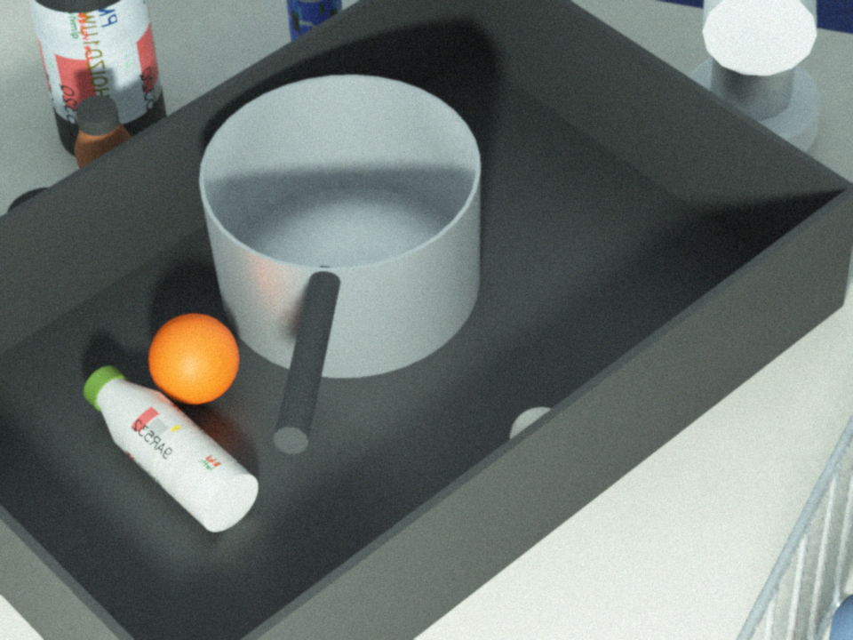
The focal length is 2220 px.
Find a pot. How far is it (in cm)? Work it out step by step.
Pixel: (343, 209)
Edges: (320, 77), (380, 374)
Apparent span = sqrt((380 - 320)**2 + (374 - 77)**2) = 303 px
True span ~ 22.8 cm
Distance from the camera = focal length * true span / apparent span = 2220 * 22.8 / 303 = 167.0 cm
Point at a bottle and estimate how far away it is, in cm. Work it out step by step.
Pixel: (172, 450)
Edges: (144, 470), (191, 420)
Apparent span = sqrt((191 - 144)**2 + (470 - 420)**2) = 69 px
True span ~ 4.6 cm
Distance from the camera = focal length * true span / apparent span = 2220 * 4.6 / 69 = 148.0 cm
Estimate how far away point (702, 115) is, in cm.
162.6
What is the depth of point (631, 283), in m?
1.65
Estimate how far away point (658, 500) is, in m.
1.52
